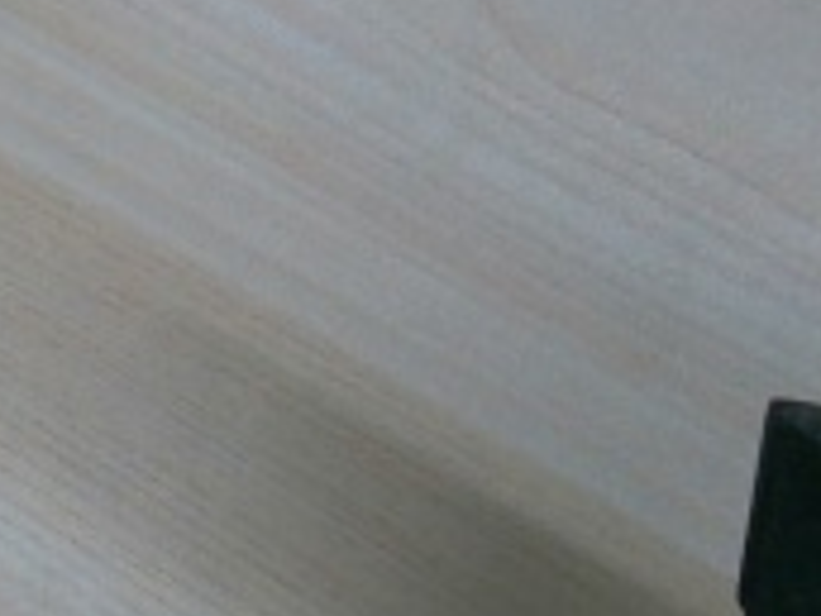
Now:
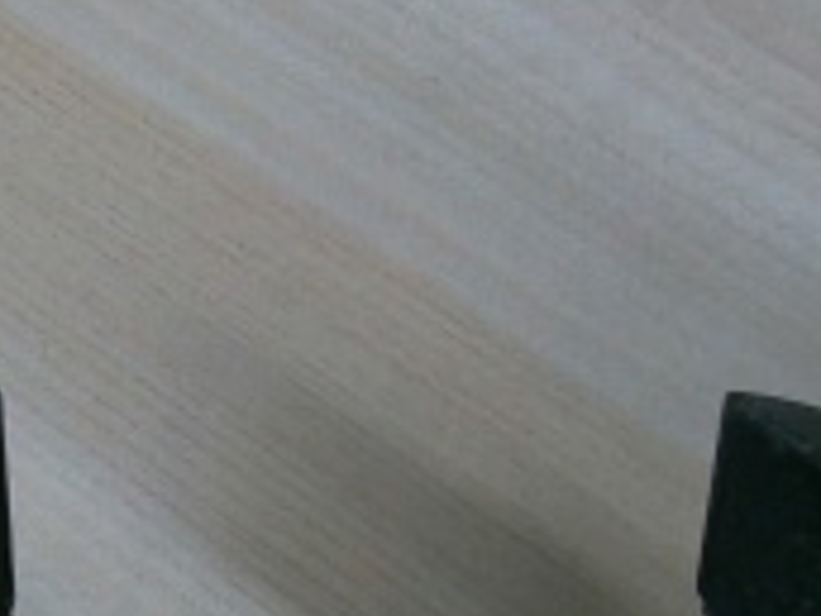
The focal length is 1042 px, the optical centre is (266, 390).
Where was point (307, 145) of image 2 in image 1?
[179, 203]
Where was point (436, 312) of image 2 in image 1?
[300, 346]
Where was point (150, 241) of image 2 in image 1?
[43, 297]
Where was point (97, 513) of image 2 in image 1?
[4, 549]
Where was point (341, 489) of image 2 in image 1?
[223, 512]
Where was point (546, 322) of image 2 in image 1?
[398, 348]
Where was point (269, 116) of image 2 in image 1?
[144, 179]
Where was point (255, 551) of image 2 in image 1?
[148, 574]
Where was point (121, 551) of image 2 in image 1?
[27, 583]
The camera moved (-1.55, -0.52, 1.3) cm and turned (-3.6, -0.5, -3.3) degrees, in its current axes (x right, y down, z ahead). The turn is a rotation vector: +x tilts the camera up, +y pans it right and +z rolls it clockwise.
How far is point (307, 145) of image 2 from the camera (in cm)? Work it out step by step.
Same point in image 1: (179, 203)
Lens distortion: small
With the camera's turn undone = (179, 203) rotated by (3.6, 0.5, 3.3) degrees = (200, 130)
Disparity in x = 200 - 307 = -107 px
Pixels from centre = 200 - 266 = -66 px
Depth = (focal length * move right - pixels from centre * move ahead) / disparity = (1042 * (-1.55) - (-66) * 1.3) / (-107) = (-1615.1 - (-85.8)) / (-107) = -1529.3 / (-107) = 14.3 cm
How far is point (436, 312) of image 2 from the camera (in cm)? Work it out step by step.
Same point in image 1: (300, 346)
Lens distortion: small
With the camera's turn undone = (300, 346) rotated by (3.6, 0.5, 3.3) degrees = (314, 282)
Disparity in x = 314 - 436 = -122 px
Pixels from centre = 314 - 266 = 48 px
Depth = (focal length * move right - pixels from centre * move ahead) / disparity = (1042 * (-1.55) - 48 * 1.3) / (-122) = (-1615.1 - 62.4) / (-122) = -1677.5 / (-122) = 13.8 cm
